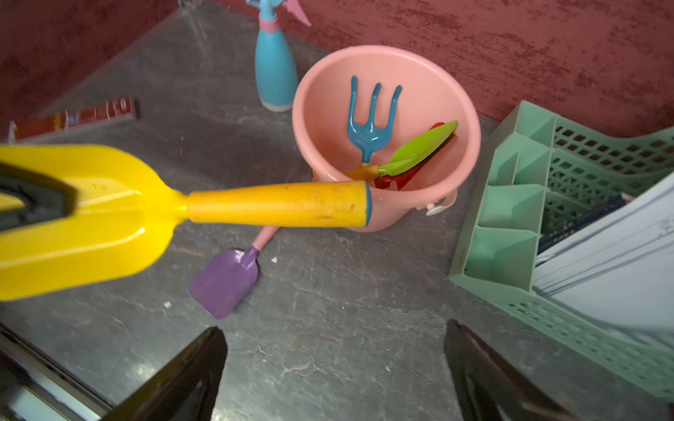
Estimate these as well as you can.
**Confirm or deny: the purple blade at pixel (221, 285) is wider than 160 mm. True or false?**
false

